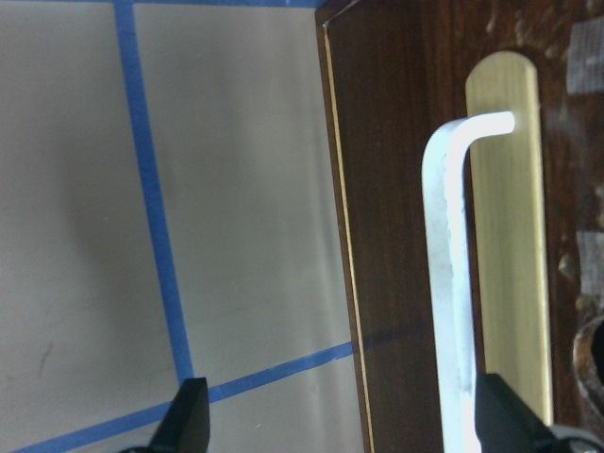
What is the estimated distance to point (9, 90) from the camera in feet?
0.728

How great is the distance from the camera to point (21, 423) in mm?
234

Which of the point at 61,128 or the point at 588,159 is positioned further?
the point at 61,128

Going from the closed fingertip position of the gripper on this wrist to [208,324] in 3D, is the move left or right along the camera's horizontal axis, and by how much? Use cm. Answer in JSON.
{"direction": "left", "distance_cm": 7.3}

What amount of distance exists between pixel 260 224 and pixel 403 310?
10.3 centimetres

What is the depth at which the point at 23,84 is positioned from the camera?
0.224 metres

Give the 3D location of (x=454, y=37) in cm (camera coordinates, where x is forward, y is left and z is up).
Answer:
(17.5, -6.0, 7.7)

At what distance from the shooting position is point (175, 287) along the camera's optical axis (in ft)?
0.863

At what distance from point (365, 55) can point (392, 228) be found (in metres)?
0.098

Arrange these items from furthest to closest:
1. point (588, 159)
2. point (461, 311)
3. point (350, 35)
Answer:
1. point (350, 35)
2. point (461, 311)
3. point (588, 159)

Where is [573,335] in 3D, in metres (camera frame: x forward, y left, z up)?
(0.143, -0.088, -0.035)

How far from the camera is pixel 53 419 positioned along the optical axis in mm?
240

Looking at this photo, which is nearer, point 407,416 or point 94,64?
point 94,64

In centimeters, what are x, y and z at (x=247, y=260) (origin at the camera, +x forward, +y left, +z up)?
(28.1, 3.6, -2.1)

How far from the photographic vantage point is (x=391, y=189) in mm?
242

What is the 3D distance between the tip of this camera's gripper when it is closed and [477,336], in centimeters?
6.0

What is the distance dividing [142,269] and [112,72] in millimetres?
111

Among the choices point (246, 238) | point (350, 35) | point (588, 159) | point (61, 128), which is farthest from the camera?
point (246, 238)

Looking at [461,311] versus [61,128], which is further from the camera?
[61,128]

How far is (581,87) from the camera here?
0.128 metres

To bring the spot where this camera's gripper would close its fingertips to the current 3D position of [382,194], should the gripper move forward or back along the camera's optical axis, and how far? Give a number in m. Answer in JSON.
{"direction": "forward", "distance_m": 0.091}

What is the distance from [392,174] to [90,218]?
6.60 inches

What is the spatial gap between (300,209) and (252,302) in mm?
69

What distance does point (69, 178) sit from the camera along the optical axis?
0.236m

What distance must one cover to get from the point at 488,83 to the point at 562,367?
10.2 centimetres

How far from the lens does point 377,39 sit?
0.752ft

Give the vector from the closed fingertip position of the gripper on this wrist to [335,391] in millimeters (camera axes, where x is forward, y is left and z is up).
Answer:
(155, -10, -60)
